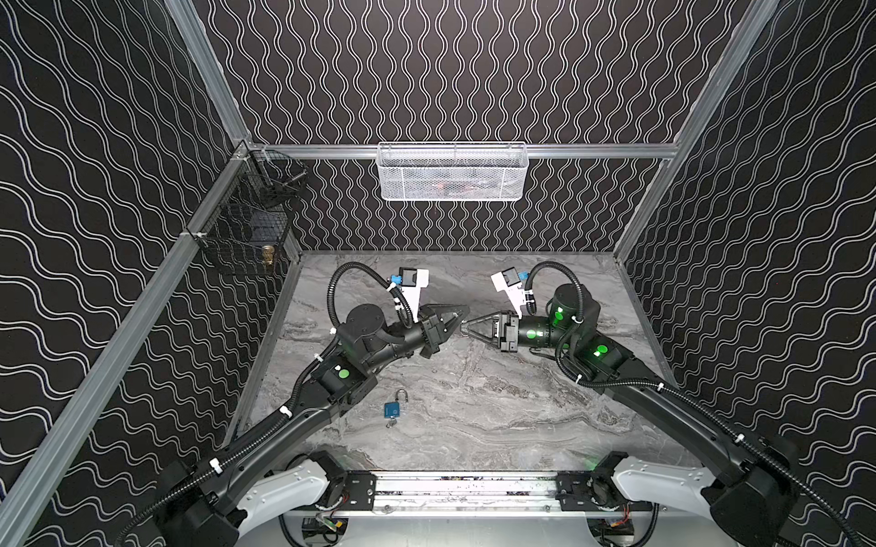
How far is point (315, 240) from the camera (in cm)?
122.4
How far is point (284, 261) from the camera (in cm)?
121.4
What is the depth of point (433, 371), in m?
0.942
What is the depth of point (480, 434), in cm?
84.1
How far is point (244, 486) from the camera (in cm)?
42.8
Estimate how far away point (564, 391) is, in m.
0.907
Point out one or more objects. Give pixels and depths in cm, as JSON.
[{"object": "blue padlock", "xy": [391, 409], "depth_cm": 86.3}, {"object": "black wire basket", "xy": [241, 232], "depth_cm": 94.2}, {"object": "brass bell", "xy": [267, 250], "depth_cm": 82.3}]
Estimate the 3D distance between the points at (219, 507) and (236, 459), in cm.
5.1
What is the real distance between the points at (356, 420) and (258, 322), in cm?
43.9
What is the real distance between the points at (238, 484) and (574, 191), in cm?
108.8
